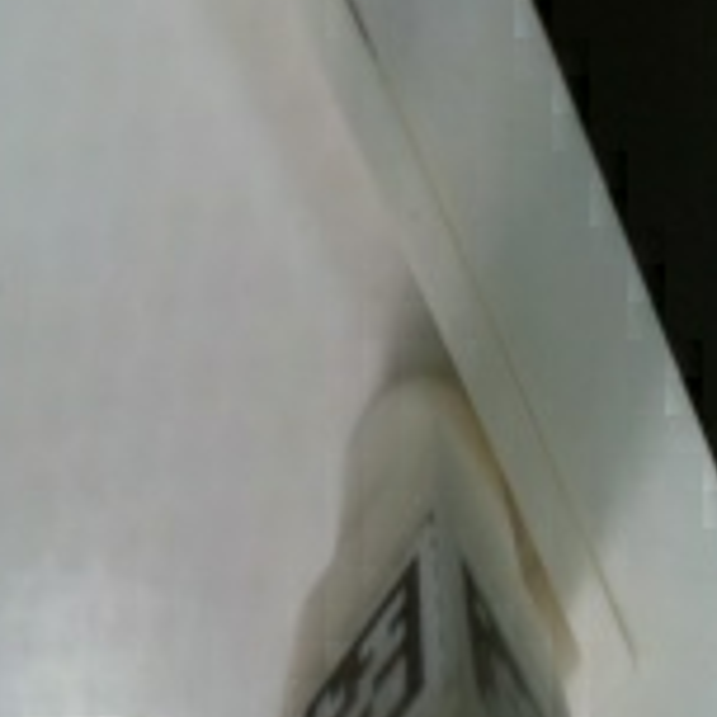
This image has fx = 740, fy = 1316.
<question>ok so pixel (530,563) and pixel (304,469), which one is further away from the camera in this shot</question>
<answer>Pixel (304,469), I'd say.</answer>
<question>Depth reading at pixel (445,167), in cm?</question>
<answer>Roughly 11.1 cm.</answer>
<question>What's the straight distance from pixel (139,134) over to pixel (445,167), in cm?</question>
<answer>Estimated: 6.0 cm.</answer>
